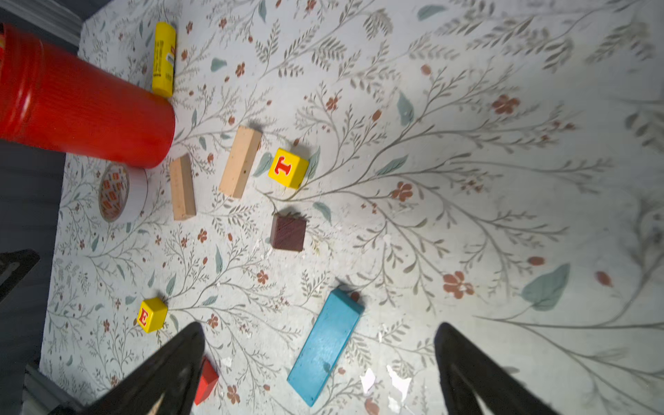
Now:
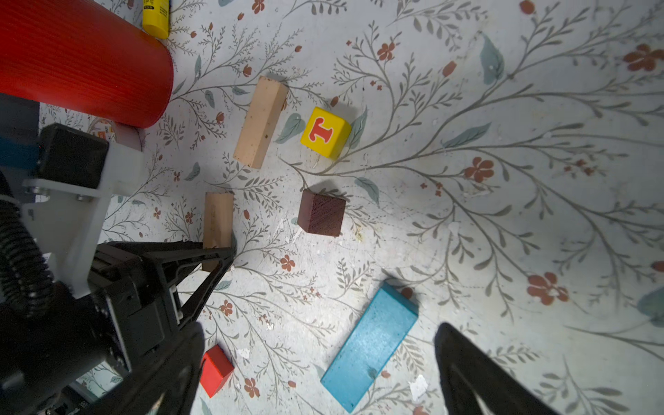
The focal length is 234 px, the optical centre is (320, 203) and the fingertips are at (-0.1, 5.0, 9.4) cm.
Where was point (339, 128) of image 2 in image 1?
[295, 164]
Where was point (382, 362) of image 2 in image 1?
[334, 357]
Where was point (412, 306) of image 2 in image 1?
[358, 307]
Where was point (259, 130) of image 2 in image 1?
[238, 167]
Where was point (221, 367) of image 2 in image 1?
[207, 377]
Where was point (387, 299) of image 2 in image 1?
[336, 301]
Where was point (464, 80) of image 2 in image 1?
[387, 123]
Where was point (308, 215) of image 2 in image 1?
[275, 235]
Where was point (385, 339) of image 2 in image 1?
[335, 336]
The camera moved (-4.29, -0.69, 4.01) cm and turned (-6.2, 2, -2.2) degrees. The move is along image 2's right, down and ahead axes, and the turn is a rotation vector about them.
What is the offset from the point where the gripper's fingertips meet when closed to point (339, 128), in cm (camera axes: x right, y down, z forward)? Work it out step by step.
Match in image 1: (295, 164)
Lens distortion: small
Without the rotation = (295, 164) rotated by (6.2, -2, 2.2) degrees = (288, 136)
Disparity in x = 288 - 339 = -51 px
Pixels from centre = 288 - 320 = -32 px
Depth = (focal length × move right - pixels from centre × move ahead) / disparity = (234 × (-4.29) - (-32) × 4.01) / (-51) = (-1003.86 - (-128.32)) / (-51) = -875.54 / (-51) = 17.2 cm
Right of the camera ≈ 1.4 cm
Down from the camera ≈ -5.1 cm
From the fingertips = (right, down, depth) - fingertips = (1.4, -5.1, 17.2) - (-0.1, 5.0, 9.4) = (1.5, -10.1, 7.8) cm
Between the fingers? no
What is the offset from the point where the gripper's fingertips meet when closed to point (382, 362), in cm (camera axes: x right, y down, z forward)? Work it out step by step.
Match in image 1: (334, 357)
Lens distortion: small
Without the rotation = (334, 357) rotated by (6.2, -2, 2.2) degrees = (320, 323)
Disparity in x = 320 - 382 = -62 px
Pixels from centre = 320 - 320 = 0 px
Depth = (focal length × move right - pixels from centre × move ahead) / disparity = (234 × (-4.29) - 0 × 4.01) / (-62) = (-1003.86 - 0) / (-62) = -1003.86 / (-62) = 16.2 cm
Right of the camera ≈ 4.3 cm
Down from the camera ≈ 10.4 cm
From the fingertips = (right, down, depth) - fingertips = (4.3, 10.4, 16.2) - (-0.1, 5.0, 9.4) = (4.4, 5.4, 6.8) cm
Between the fingers? no
